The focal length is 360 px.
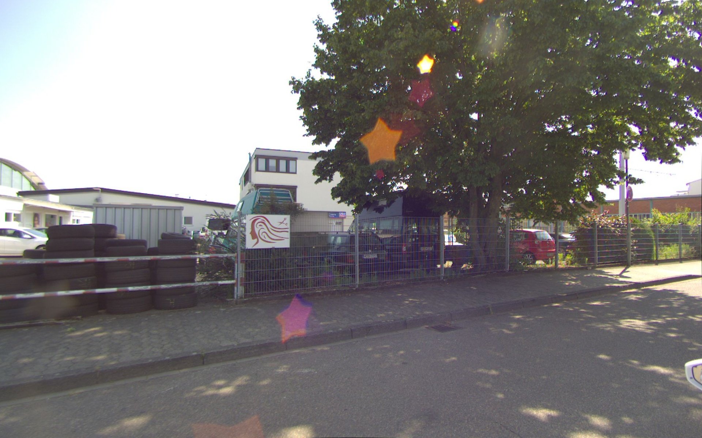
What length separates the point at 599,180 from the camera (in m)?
12.7

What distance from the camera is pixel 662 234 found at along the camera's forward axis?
19.1 m

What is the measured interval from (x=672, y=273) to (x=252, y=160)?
42.6m

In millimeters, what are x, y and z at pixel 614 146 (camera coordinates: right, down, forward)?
(8101, -2242, 11180)

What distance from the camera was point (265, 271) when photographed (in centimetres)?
691

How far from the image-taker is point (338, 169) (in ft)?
45.5

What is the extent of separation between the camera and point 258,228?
6639 mm

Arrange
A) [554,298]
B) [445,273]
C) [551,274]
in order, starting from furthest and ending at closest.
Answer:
[551,274] > [445,273] > [554,298]

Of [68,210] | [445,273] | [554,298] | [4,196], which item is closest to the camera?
[554,298]

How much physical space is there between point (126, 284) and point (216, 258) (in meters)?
1.50

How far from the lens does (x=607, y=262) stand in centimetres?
1326

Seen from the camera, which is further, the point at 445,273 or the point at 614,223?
the point at 614,223

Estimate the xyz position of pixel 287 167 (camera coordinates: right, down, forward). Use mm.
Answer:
(-8406, -6565, 45403)

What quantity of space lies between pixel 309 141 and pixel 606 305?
9.39 m

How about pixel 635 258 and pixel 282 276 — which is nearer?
pixel 282 276

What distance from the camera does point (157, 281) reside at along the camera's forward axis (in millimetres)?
6022

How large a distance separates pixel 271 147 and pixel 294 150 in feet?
9.51

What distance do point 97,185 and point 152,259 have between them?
39.3 metres

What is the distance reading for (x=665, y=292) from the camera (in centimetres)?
834

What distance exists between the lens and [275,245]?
6.89m

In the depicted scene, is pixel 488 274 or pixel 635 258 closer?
pixel 488 274

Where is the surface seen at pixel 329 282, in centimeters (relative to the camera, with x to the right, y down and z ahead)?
(-57, 137, 842)

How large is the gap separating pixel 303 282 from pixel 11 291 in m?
4.51
